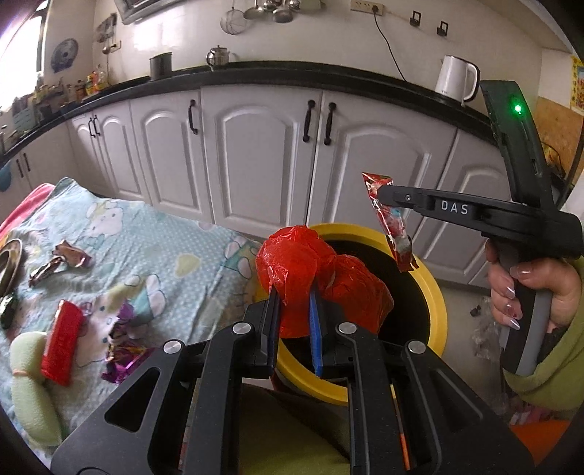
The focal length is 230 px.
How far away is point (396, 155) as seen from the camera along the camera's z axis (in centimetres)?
56.9

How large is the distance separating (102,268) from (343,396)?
0.310 meters

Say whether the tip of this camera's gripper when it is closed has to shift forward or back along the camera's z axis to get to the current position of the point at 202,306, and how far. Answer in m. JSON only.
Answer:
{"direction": "forward", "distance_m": 0.061}

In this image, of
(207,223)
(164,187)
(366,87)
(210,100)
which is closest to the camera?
(207,223)

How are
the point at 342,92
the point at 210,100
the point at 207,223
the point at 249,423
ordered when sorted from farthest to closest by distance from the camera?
the point at 210,100
the point at 342,92
the point at 207,223
the point at 249,423

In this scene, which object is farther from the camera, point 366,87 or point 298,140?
point 298,140

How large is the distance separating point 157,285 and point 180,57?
145.0cm

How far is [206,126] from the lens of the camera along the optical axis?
0.663 meters

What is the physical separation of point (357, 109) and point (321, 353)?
608mm

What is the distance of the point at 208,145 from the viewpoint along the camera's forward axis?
2.332 ft

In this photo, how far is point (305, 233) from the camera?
13.6cm

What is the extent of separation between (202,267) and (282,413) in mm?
212

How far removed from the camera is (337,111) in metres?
0.540

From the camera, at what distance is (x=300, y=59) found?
2.900 ft

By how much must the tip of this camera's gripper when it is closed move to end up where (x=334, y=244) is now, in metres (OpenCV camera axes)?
(0.071, -0.015, 0.235)

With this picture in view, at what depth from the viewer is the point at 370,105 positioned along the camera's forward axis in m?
0.501

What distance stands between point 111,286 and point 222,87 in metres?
0.631

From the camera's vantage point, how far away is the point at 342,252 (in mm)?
374

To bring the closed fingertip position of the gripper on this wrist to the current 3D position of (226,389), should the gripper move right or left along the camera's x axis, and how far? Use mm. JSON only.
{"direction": "left", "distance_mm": 17}

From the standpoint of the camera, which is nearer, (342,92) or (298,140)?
(342,92)

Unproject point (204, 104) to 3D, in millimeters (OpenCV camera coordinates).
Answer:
(-287, -419, 611)

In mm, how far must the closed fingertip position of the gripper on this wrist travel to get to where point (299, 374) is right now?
116

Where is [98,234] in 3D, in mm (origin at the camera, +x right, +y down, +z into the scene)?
(-287, 3, 242)

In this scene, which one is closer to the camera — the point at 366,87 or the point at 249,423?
the point at 249,423

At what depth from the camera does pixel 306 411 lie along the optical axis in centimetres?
23.2

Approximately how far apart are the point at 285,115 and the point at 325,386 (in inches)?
25.04

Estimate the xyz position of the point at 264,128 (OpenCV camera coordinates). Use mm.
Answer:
(-84, -316, 628)
